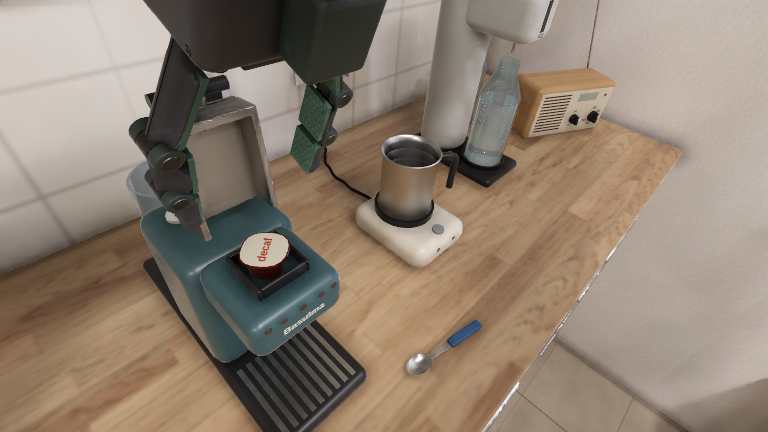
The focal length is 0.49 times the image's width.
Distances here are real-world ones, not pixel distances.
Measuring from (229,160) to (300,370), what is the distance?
0.270 meters

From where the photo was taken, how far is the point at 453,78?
75.4 centimetres

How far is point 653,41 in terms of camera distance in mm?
937

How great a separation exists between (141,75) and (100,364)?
0.398m

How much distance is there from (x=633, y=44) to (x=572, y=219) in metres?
0.554

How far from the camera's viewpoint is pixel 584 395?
1.424 meters

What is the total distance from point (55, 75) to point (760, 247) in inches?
58.12

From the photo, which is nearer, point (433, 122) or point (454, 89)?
point (454, 89)

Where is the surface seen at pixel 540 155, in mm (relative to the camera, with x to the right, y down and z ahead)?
(374, -144, 918)

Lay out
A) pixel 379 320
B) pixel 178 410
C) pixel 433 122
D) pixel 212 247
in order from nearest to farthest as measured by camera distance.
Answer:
pixel 212 247, pixel 178 410, pixel 379 320, pixel 433 122

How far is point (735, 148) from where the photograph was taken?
0.920 meters

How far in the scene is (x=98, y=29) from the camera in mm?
498

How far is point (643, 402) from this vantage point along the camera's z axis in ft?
4.661

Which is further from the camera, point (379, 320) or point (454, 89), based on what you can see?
point (454, 89)

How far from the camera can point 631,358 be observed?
1.387 m

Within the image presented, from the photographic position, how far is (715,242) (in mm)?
1037

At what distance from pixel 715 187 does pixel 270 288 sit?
3.794 feet

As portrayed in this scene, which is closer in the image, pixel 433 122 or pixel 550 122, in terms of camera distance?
pixel 433 122

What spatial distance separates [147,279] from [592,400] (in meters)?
1.514

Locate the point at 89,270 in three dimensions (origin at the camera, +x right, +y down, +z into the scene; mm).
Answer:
(-443, 82, 579)

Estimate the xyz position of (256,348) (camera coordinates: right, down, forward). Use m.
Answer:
(-0.108, 0.112, 0.325)

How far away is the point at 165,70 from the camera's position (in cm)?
16.4

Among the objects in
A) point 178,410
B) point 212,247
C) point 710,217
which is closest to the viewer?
point 212,247
